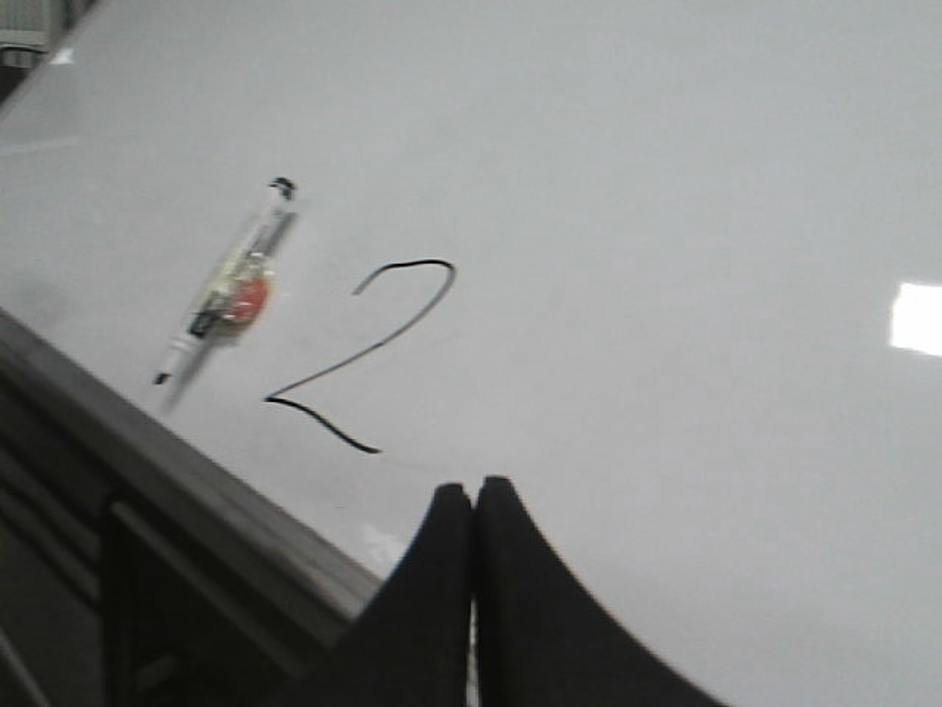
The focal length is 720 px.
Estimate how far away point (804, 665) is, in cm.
22.7
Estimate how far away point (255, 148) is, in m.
0.510
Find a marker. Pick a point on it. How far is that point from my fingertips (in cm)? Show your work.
Where the fingertips would meet: pixel (481, 534), depth ≈ 11.7 cm
Marker: pixel (233, 295), depth ≈ 41.2 cm
Ahead = object depth − fingertip depth = 41.2 − 11.7 = 29.5 cm
Right of the fingertips ≈ -14.0 cm
Down from the fingertips ≈ -5.6 cm
Total distance = √(ahead² + right² + down²) = √(29.5² + (-14.0)² + (-5.6)²) = 33.1 cm
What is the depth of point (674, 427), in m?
0.281
